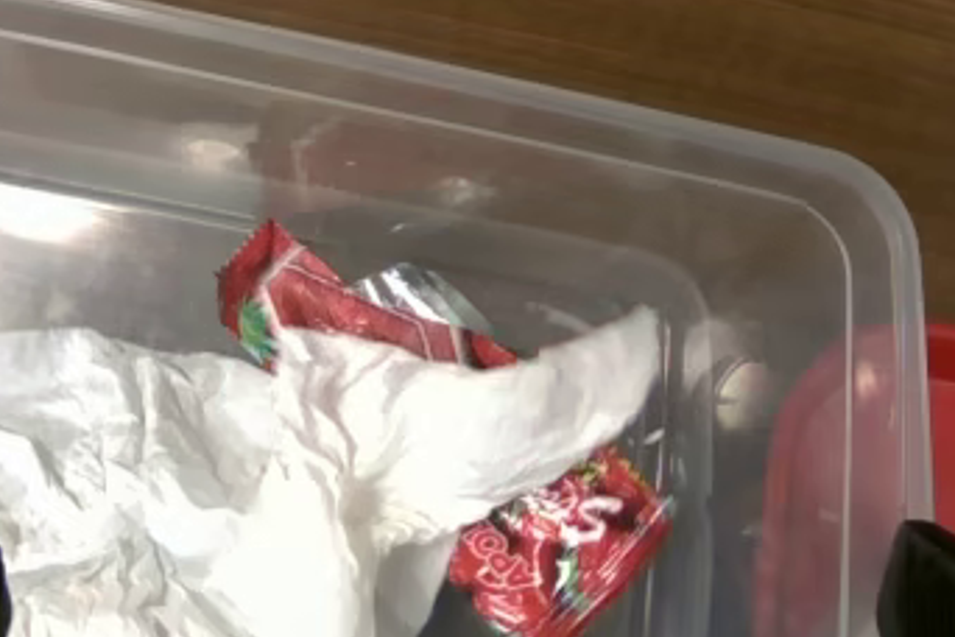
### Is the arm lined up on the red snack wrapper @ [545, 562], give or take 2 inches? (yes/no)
no

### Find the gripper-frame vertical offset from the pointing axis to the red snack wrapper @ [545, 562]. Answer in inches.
down: 4.0 inches

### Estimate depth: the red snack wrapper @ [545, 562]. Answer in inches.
9.1 inches

